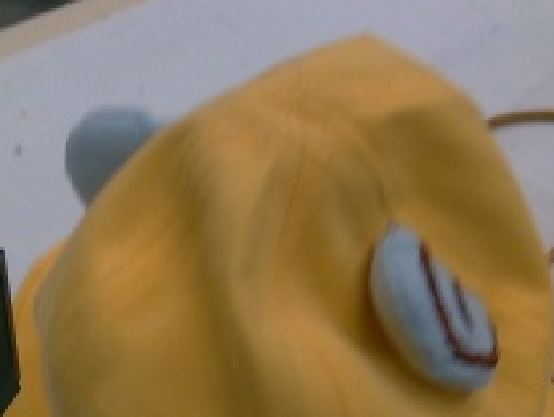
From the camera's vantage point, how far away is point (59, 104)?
0.333m

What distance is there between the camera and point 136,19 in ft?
1.337

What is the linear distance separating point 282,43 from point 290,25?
1.00 inches

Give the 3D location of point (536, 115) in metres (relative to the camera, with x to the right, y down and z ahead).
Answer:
(0.145, -0.052, 0.340)

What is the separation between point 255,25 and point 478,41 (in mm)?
150

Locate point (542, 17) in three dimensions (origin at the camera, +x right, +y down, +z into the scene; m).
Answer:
(0.186, -0.134, 0.430)

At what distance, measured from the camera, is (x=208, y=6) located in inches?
16.74

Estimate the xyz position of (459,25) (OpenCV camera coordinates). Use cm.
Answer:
(12.5, -12.6, 41.8)

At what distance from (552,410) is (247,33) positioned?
29.4 cm

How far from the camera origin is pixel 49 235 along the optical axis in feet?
0.854

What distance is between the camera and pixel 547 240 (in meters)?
0.275

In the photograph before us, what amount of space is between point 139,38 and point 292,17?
0.358 ft

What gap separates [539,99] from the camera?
357 millimetres

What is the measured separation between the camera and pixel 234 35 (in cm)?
39.6

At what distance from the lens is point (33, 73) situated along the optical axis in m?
0.356

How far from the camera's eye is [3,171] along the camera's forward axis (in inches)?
11.43
